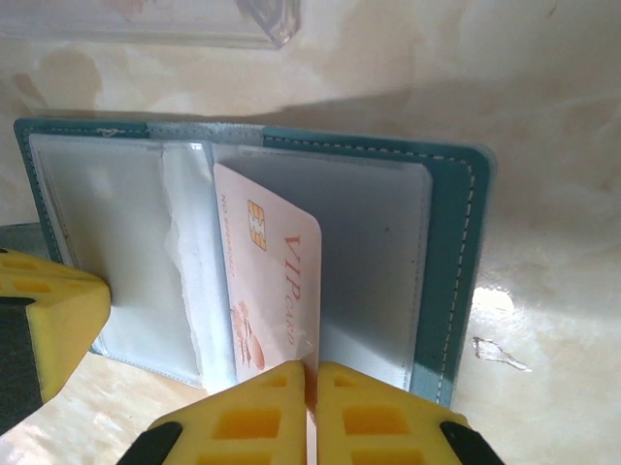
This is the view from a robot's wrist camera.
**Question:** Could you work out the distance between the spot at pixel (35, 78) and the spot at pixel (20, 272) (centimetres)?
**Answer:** Around 6.6 cm, point to point.

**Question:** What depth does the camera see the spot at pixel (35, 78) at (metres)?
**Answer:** Maybe 0.129 m.

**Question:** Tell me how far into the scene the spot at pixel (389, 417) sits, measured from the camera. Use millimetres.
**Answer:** The spot at pixel (389, 417) sits about 70 mm away.

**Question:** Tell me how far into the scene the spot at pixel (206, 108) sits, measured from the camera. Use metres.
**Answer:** Estimated at 0.112 m.

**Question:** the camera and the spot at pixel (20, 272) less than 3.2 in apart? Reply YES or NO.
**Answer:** NO

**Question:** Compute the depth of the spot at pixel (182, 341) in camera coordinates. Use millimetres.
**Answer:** Estimated at 139 mm.

